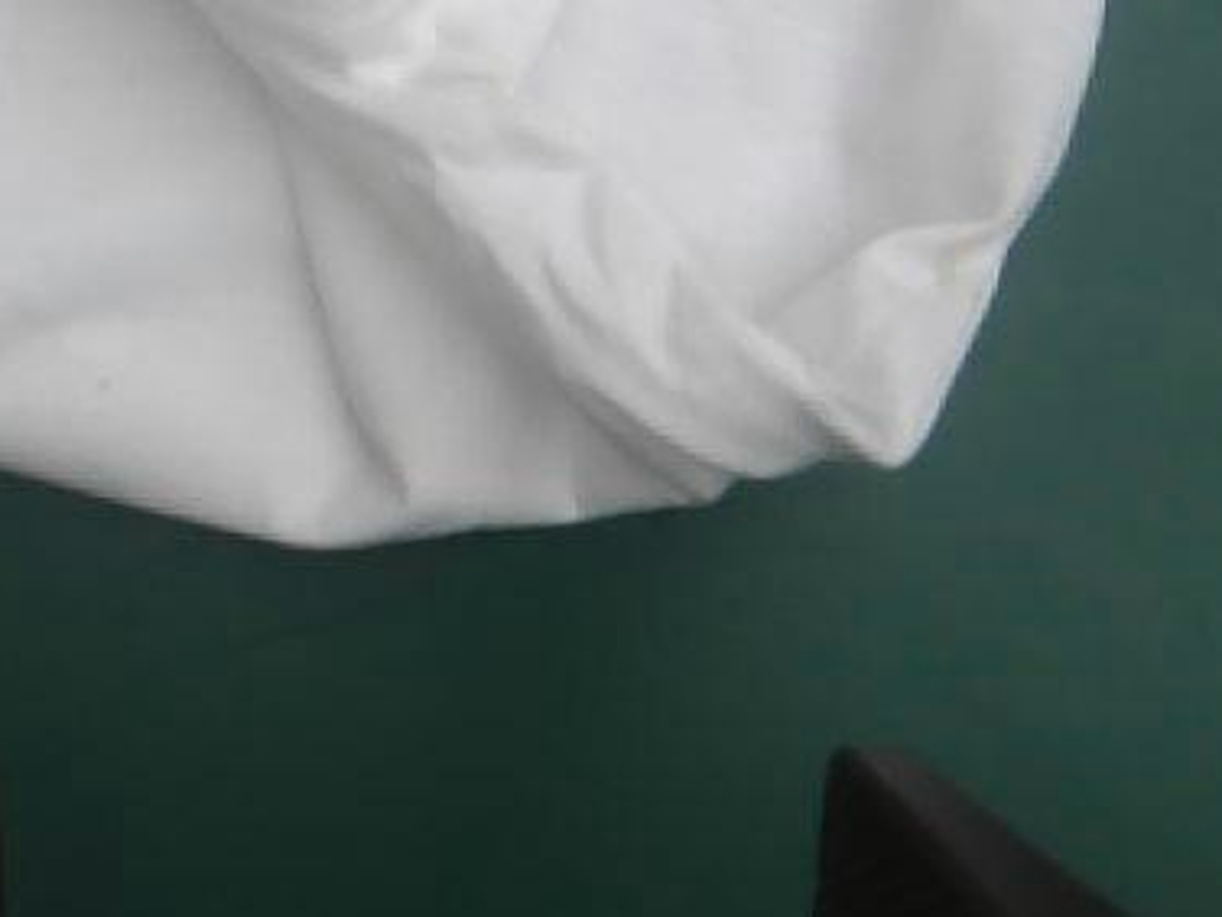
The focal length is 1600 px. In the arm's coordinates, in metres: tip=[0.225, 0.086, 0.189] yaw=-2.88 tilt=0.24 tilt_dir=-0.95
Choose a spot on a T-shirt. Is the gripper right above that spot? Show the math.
T-shirt: at (417, 160)
Where the gripper would land: (455, 556)
Gap right in the image ≈ -0.007 m
Gap up in the image ≈ 0.057 m
Image right, in the arm's axes = (cos(yaw), sin(yaw)) = (cos(-2.88), sin(-2.88)) = (-0.966, -0.259)
Image up, in the arm's axes = (-sin(yaw), cos(yaw)) = (0.259, -0.966)
Move = gap right × image right + gap up × image up = -0.007 × (-0.966, -0.259) + 0.057 × (0.259, -0.966) = (0.022, -0.053) m
New position = tip + move = (0.225, 0.086) + (0.022, -0.053) = (0.247, 0.033) m
Length of the move = √(0.022² + (-0.053)²) = 0.057 m
Lined up (within 0.02 m)? 0.057 ≥ 0.02, so no
